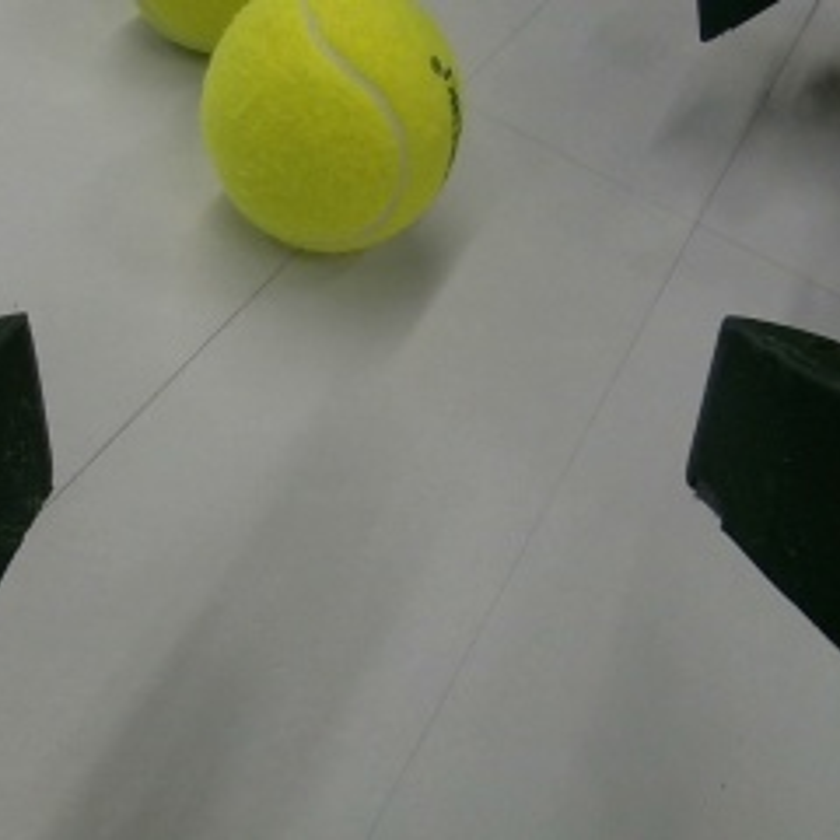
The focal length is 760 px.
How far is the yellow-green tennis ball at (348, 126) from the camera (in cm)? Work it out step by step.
Actual size ≈ 6.1 cm
Opposite edges: (204, 126), (460, 126)
Size in the image = 460 − 204 = 256 px
Distance = focal length × actual size ÷ size in the image = 760 × 6.1 ÷ 256 = 18.1 cm
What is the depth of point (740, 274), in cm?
23.7
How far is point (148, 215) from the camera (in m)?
0.215
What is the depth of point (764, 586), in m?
0.180
